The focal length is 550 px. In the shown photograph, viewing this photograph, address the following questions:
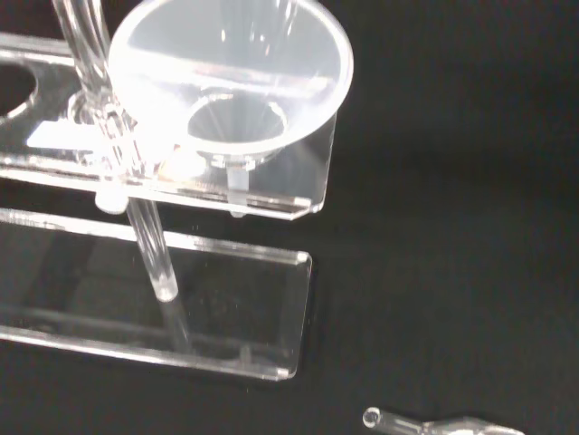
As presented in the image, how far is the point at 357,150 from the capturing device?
19.12 inches

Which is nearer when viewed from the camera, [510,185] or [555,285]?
[555,285]

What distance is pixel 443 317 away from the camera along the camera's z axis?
399 millimetres

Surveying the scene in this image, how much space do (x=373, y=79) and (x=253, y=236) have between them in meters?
0.215

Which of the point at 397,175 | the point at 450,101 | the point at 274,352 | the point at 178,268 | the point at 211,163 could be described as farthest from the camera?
the point at 450,101

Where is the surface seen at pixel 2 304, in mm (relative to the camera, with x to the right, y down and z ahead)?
(-201, 59, 387)

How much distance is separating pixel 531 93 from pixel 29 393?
49.6 centimetres

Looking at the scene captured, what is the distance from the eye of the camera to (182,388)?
0.361 metres

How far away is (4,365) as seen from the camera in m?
0.364

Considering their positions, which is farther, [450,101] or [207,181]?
[450,101]

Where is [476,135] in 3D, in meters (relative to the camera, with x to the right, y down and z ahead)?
(0.167, -0.075, 0.504)

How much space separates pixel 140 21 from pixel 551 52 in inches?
19.34

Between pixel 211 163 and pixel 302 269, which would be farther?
pixel 302 269

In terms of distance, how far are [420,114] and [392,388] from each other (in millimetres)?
261

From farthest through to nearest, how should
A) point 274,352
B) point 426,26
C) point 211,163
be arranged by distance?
point 426,26, point 274,352, point 211,163

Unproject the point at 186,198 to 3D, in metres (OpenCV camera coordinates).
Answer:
(-0.043, -0.008, 0.226)

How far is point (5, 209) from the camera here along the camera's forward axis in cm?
43.1

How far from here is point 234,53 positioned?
9.33 inches

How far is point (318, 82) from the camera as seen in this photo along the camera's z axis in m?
0.218

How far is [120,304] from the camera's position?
0.391m

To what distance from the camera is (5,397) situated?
0.352 m

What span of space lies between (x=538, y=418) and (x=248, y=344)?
196 millimetres

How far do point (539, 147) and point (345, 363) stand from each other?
0.276 m
